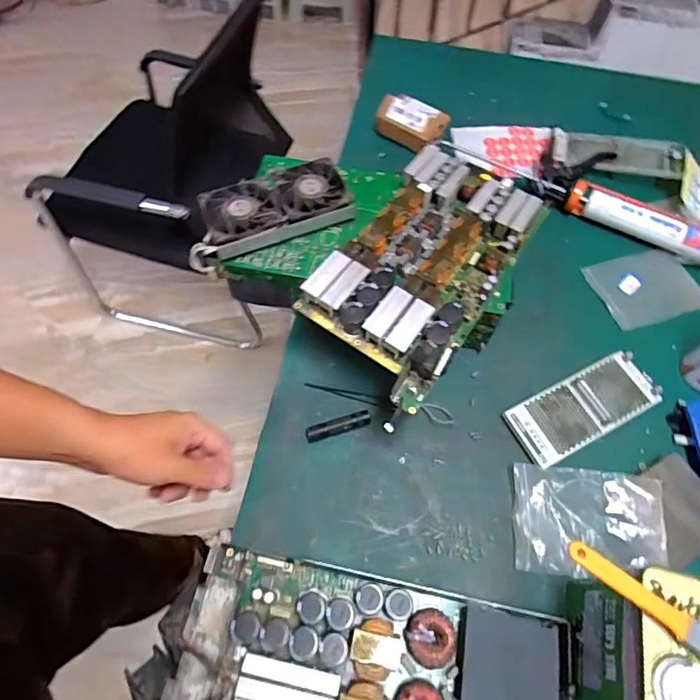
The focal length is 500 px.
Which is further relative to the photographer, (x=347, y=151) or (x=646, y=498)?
(x=347, y=151)

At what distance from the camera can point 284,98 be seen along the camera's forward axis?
212.8 centimetres

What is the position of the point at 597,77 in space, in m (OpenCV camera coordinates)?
(0.530, -0.582, 0.987)

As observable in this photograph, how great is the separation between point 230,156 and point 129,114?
0.321 metres

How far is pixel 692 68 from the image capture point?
1490 millimetres

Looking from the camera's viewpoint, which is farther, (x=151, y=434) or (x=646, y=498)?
(x=646, y=498)

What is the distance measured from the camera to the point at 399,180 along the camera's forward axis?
71.9 cm

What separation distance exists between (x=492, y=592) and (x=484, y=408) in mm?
216

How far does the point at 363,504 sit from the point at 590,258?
1.775 ft

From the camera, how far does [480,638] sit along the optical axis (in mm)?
548

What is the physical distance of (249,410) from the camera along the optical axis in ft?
4.871

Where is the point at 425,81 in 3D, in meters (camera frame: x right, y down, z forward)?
(0.161, -0.570, 0.991)

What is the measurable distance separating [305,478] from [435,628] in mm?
217

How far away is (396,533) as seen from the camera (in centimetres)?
62.3

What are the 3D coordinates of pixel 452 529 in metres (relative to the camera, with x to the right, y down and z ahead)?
(0.125, 0.213, 0.622)

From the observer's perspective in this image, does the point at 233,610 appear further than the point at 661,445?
No

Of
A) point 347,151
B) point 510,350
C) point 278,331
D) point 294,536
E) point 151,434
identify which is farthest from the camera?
point 278,331

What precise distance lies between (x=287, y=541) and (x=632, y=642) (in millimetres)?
356

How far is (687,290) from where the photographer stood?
78.2 centimetres

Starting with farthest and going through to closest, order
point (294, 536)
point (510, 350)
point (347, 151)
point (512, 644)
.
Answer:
point (347, 151) → point (510, 350) → point (294, 536) → point (512, 644)

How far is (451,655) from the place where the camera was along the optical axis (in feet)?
1.789

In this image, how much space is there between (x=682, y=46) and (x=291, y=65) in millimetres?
1551

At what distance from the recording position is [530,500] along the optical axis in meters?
0.626
